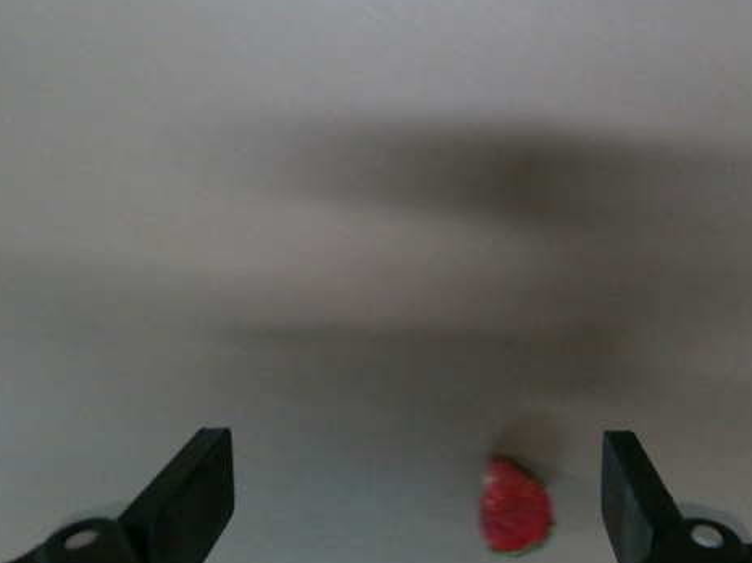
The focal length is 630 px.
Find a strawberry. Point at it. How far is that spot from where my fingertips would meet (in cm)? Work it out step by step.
Where the fingertips would meet: at (419, 443), depth ≈ 16.4 cm
Strawberry: at (515, 515), depth ≈ 24.9 cm
Ahead = object depth − fingertip depth = 24.9 − 16.4 = 8.5 cm
Right of the fingertips ≈ 3.3 cm
Down from the fingertips ≈ 6.1 cm
Distance = √(ahead² + right² + down²) = √(8.5² + 3.3² + 6.1²) = 11.0 cm
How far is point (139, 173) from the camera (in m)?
0.23
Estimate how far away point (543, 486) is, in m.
0.27
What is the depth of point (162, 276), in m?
0.24
